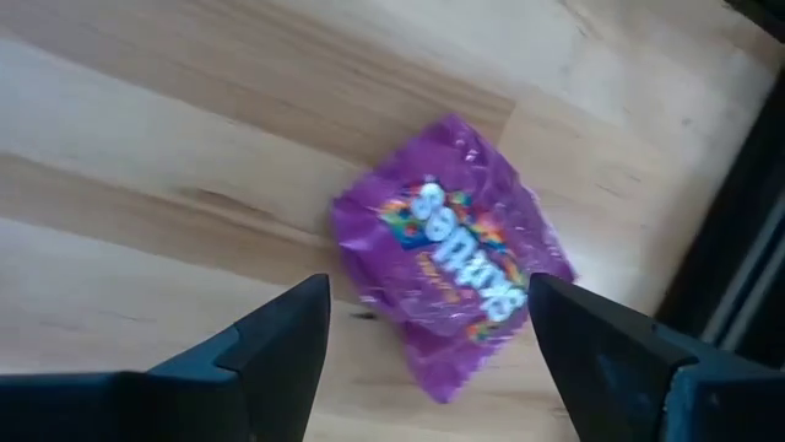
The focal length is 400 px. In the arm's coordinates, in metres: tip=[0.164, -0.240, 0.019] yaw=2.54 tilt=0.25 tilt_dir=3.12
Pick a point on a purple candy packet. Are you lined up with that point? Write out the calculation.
Purple candy packet: at (445, 233)
Spot straight below the gripper: (419, 265)
Gap right in the picture: about 0.009 m
Gap up in the picture: about 0.010 m
Picture right, in the arm's axes = (cos(yaw), sin(yaw)) = (cos(2.54), sin(2.54)) = (-0.824, 0.566)
Picture up, in the arm's axes = (-sin(yaw), cos(yaw)) = (-0.566, -0.824)
Move = gap right * picture right + gap up * picture up = 0.009 * (-0.824, 0.566) + 0.010 * (-0.566, -0.824) = (-0.013, -0.003) m
Target = tip + move = (0.164, -0.240) + (-0.013, -0.003) = (0.151, -0.243) m
Distance to move = sqrt((-0.013)^2 + (-0.003)^2) = 0.013 m
Lined up (within 0.02 m)? 0.013 < 0.02, so yes
